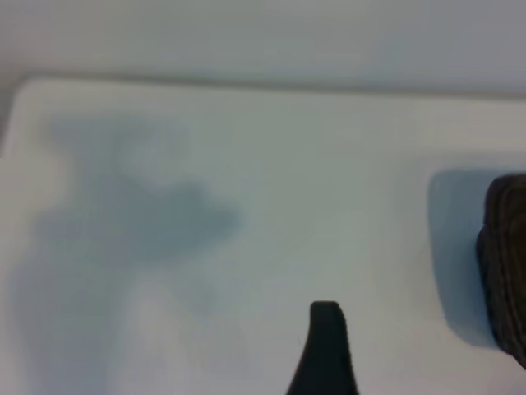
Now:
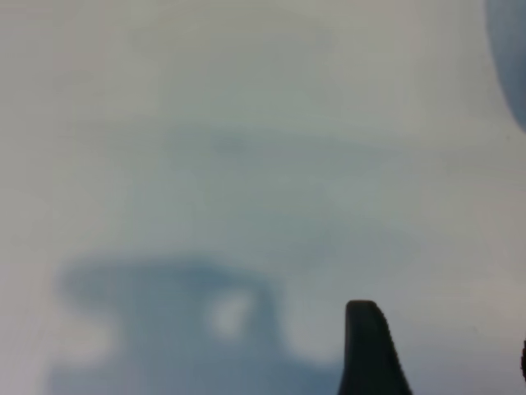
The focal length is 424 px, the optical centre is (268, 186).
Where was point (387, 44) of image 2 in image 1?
[349, 237]
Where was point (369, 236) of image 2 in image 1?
out of view
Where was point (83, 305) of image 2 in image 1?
out of view
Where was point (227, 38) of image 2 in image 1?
[216, 238]
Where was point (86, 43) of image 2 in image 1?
[97, 252]
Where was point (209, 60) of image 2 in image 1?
[202, 265]
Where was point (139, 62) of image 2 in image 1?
[144, 271]
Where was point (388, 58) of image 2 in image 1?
[349, 253]
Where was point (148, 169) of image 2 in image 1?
[160, 384]
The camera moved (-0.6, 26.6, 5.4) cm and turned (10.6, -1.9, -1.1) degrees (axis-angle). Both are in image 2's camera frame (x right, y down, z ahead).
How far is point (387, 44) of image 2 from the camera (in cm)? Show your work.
Match in image 1: (349, 237)
Lens distortion: small
With the camera's turn undone = (349, 237) rotated by (-10.6, 1.9, 1.1) degrees = (366, 322)
Disparity in y = 322 - 44 = 278 px
Pixels from centre = 322 - 186 = 136 px
Depth = (focal length × move down - pixels from centre × move ahead) / disparity = (424 × 26.6 - 136 × 5.4) / 278 = (11278.4 - 734.4) / 278 = 10544 / 278 = 37.9 cm
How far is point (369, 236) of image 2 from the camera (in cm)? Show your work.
Match in image 1: out of view, so can't triangulate
Estimated depth ≈ 28.9 cm
